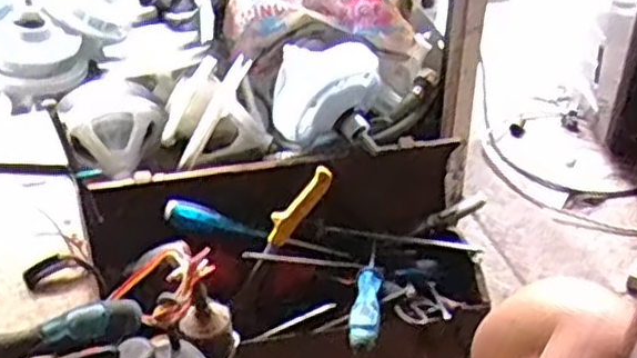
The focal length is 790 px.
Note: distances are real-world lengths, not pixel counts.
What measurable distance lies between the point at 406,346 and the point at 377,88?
0.315m

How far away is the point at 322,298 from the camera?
925mm

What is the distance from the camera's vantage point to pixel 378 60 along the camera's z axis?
1.017m

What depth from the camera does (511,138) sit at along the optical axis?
1449mm

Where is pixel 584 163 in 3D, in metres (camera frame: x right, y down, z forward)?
(0.483, -0.027, 1.419)

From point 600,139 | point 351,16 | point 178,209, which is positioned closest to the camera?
point 178,209

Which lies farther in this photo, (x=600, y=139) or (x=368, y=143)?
(x=600, y=139)

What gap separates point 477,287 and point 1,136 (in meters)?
0.578

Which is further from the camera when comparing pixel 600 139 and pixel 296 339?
pixel 600 139

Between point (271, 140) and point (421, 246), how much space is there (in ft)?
0.759

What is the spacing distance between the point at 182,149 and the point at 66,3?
0.248m

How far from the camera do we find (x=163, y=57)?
1.009 meters

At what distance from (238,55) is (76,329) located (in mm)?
514

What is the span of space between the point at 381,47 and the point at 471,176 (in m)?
0.407

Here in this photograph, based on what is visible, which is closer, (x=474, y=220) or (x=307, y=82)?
(x=307, y=82)

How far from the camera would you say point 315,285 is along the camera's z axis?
92.0cm

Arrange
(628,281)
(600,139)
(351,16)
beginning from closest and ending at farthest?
(351,16) < (628,281) < (600,139)

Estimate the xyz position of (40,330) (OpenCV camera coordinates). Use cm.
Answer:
(-20.8, 11.3, 59.7)

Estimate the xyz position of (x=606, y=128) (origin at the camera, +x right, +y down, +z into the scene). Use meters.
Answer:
(0.541, -0.095, 1.464)

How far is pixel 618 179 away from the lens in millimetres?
1373

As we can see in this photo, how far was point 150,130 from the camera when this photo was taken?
994 mm

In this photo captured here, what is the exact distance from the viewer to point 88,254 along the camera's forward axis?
712 millimetres

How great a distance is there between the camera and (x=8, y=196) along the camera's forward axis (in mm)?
757
